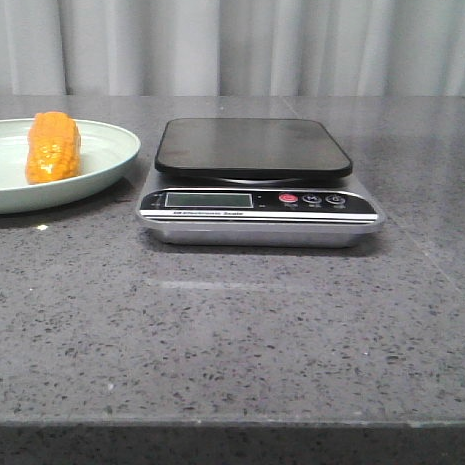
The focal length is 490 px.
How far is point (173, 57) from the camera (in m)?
0.776
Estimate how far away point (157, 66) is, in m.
0.819
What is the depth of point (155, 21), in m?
0.795
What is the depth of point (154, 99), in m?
0.836
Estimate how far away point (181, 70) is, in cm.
76.9
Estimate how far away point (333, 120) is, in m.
0.835
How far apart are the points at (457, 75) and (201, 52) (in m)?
0.392
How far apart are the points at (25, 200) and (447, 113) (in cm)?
70.1
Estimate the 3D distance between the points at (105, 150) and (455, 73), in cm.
58.9
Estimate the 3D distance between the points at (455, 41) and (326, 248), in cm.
64.1
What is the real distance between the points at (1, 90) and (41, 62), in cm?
11.1
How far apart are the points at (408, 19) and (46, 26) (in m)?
0.571
